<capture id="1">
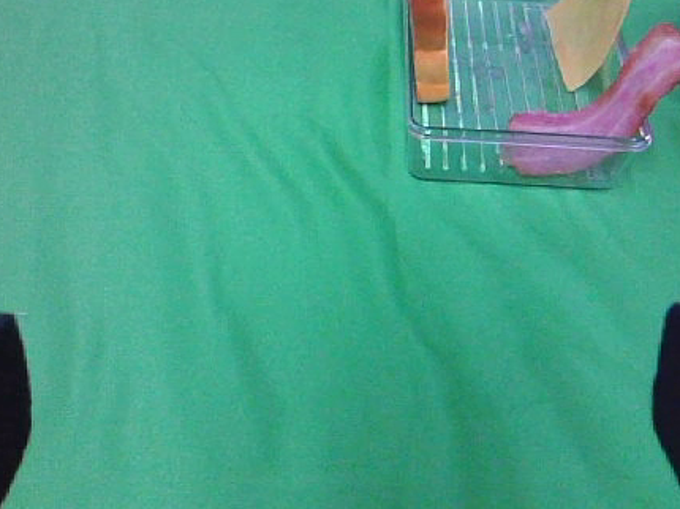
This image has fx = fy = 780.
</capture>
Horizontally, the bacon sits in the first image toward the right.
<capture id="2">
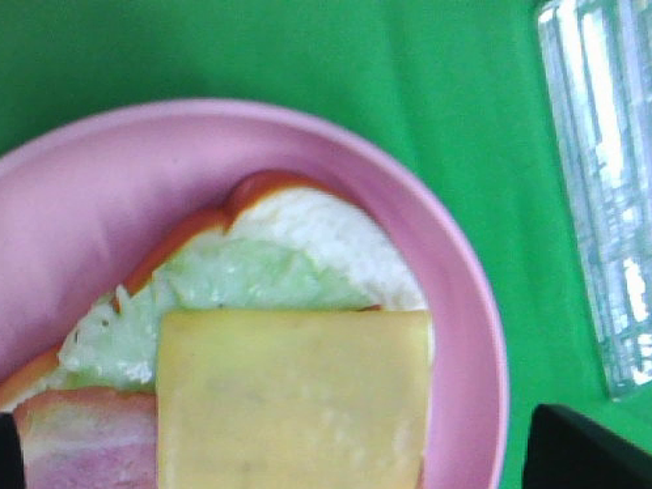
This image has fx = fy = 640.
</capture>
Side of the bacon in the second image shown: left.
